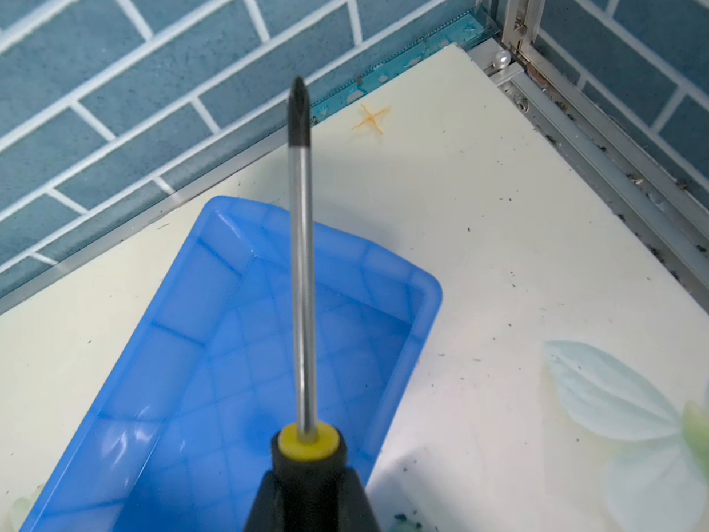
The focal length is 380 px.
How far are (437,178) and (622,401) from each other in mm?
146

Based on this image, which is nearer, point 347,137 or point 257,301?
point 257,301

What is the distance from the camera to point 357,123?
0.941ft

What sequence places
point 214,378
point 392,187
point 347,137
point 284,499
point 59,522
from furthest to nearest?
point 347,137 > point 392,187 > point 214,378 > point 59,522 > point 284,499

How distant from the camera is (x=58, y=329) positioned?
271mm

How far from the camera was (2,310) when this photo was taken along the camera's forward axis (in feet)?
1.00

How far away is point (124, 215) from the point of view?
12.24 inches

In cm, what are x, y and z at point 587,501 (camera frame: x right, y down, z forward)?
(10.3, 10.0, 19.5)

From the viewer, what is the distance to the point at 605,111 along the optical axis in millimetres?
314

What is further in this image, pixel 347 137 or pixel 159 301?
pixel 347 137

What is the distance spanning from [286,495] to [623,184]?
0.28m

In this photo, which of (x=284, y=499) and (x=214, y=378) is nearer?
(x=284, y=499)

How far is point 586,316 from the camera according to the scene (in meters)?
0.22

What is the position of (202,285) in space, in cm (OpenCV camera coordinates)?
(-9.0, 1.1, 21.5)

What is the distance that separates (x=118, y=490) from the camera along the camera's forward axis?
0.20m

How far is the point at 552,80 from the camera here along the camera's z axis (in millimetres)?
312

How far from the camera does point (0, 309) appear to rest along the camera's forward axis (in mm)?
307

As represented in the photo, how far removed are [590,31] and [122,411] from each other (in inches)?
14.70

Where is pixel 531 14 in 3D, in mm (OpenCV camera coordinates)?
(130, -178, 311)

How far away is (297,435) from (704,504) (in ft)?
0.64

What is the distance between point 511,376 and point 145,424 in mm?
203

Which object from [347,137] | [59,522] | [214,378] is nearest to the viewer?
[59,522]

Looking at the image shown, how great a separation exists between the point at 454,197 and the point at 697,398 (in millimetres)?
145
